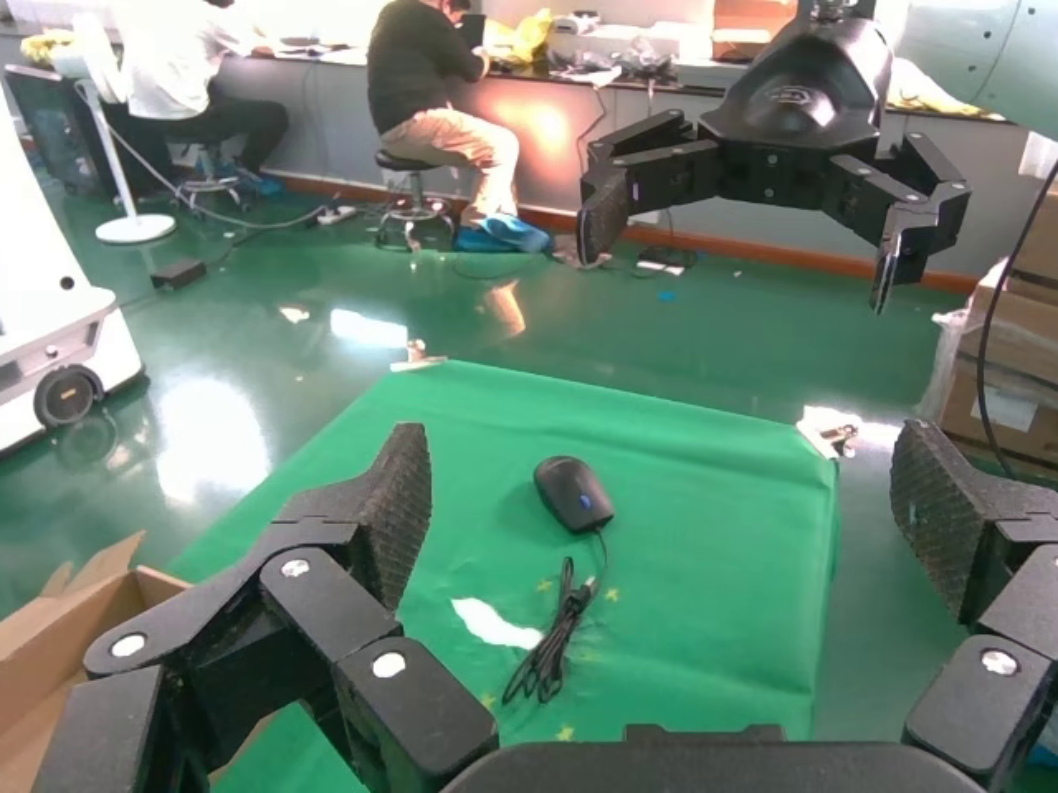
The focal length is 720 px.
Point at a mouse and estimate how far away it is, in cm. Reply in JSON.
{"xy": [572, 494], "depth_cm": 74.3}
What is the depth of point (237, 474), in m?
1.984
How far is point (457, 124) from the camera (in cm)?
307.6
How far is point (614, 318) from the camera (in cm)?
285.9
